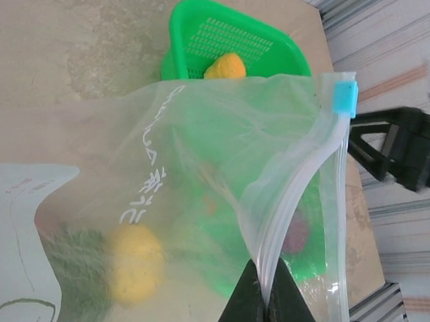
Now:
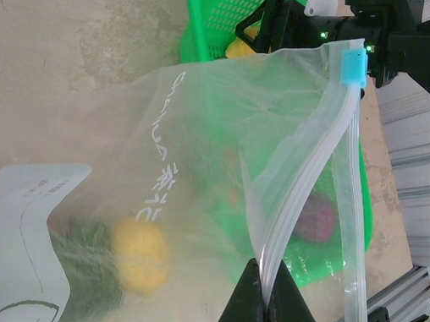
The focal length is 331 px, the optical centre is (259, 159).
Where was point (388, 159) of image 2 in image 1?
[359, 179]
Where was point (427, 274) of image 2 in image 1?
[399, 290]
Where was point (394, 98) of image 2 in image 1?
hidden
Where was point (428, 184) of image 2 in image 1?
[397, 203]
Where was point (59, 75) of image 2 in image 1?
[47, 91]
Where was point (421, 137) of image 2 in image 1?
hidden
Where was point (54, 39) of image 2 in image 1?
[43, 58]
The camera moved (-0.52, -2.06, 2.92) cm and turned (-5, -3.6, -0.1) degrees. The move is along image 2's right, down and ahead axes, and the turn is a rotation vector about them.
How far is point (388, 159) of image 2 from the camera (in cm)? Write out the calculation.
Same point in image 1: (359, 179)
Lens distortion: small
Corrected for the turn = (359, 179) rotated by (5, 3.6, 0.1) degrees = (382, 150)
Disparity in y = 150 − 159 = -9 px, too small to triangulate
Estimated depth ≈ 74.4 cm
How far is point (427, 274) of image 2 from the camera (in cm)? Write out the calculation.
Same point in image 1: (399, 290)
Lens distortion: small
Corrected for the turn = (399, 290) rotated by (5, 3.6, 0.1) degrees = (419, 261)
Disparity in y = 261 − 274 = -13 px
Pixels from centre = 261 − 159 = 102 px
Depth = (focal length × move down − pixels from centre × move ahead) / disparity = (331 × (-2.06) − 102 × 2.92) / (-13) = (-681.86 − 297.84) / (-13) = -979.7 / (-13) = 75.4 cm
